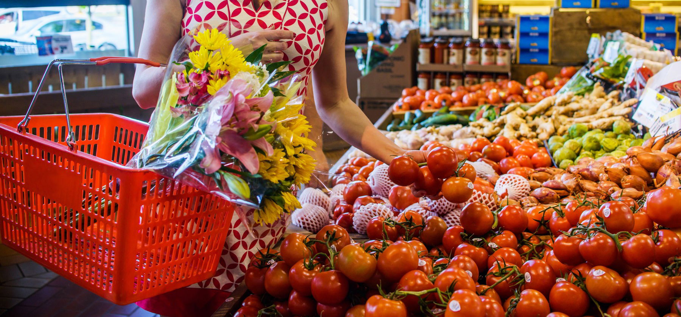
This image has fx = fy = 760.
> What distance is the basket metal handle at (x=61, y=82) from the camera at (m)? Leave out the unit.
1.25
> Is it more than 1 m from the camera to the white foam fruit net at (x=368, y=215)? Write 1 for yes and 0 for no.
1
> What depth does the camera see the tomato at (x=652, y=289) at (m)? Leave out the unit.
1.21
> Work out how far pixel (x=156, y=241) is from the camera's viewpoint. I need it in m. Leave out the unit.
1.26
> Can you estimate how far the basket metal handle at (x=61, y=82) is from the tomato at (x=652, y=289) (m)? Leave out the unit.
1.01
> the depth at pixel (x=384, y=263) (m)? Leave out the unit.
1.27
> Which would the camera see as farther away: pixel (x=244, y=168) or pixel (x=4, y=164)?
pixel (x=4, y=164)
